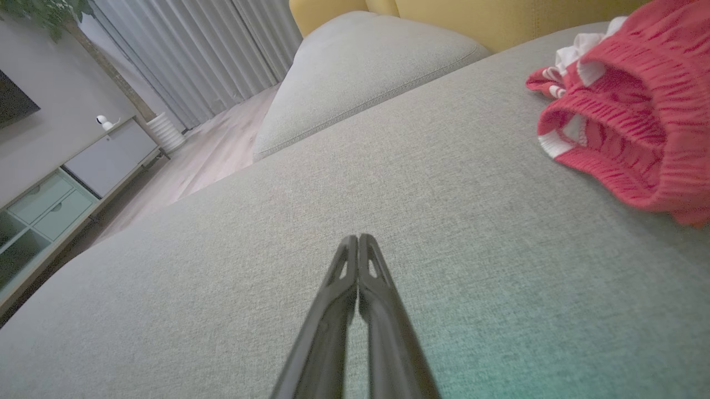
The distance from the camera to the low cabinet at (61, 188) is 1734 mm.
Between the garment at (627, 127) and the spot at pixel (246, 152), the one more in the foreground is the garment at (627, 127).
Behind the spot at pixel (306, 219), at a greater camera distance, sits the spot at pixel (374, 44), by 494 mm.
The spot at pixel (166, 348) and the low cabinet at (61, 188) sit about 2413 mm from each other.
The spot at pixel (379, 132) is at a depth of 287 mm.
